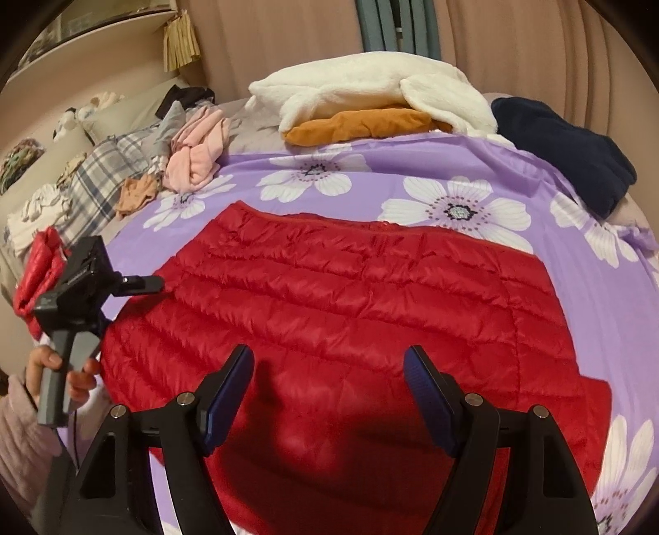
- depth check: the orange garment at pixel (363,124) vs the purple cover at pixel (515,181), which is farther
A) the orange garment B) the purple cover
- A
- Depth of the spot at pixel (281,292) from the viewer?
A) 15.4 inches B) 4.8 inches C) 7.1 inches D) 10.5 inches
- C
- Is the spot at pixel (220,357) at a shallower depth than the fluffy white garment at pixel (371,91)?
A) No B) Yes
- B
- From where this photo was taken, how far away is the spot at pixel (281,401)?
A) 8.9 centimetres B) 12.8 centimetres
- B
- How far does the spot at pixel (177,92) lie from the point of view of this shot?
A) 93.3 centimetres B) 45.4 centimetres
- A
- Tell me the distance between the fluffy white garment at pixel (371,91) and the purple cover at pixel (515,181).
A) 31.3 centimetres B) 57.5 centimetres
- A
